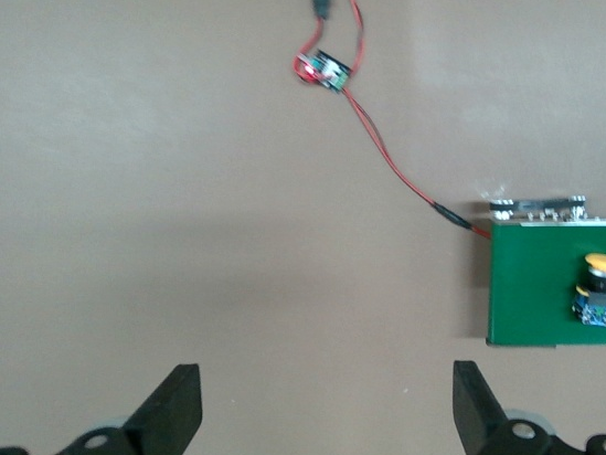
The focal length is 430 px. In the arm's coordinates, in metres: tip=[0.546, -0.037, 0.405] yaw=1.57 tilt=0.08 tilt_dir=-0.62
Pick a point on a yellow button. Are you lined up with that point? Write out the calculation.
Yellow button: at (604, 263)
Spot straight below the gripper: (362, 210)
Gap right in the image ≈ 0.277 m
Gap up in the image ≈ -0.052 m
Image right, in the arm's axes = (cos(yaw), sin(yaw)) = (cos(1.57), sin(1.57)) = (0.001, 1.000)
Image up, in the arm's axes = (-sin(yaw), cos(yaw)) = (-1.000, 0.001)
Move = gap right × image right + gap up × image up = 0.277 × (0.001, 1.000) + (-0.052) × (-1.000, 0.001) = (0.052, 0.277) m
New position = tip + move = (0.546, -0.037) + (0.052, 0.277) = (0.598, 0.240) m
Distance to move = √(0.052² + 0.277²) = 0.282 m
Lined up (within 0.02 m)? 0.282 ≥ 0.02, so no
